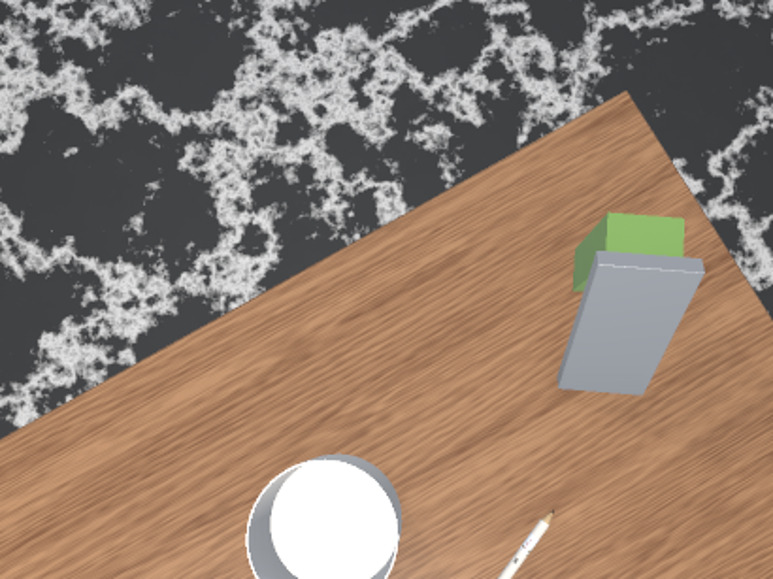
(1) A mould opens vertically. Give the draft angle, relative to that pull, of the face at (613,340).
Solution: ~32°
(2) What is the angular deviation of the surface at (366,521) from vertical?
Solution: ~90°
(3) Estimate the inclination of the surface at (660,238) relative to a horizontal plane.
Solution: ~0°
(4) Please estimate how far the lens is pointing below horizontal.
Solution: ~80°
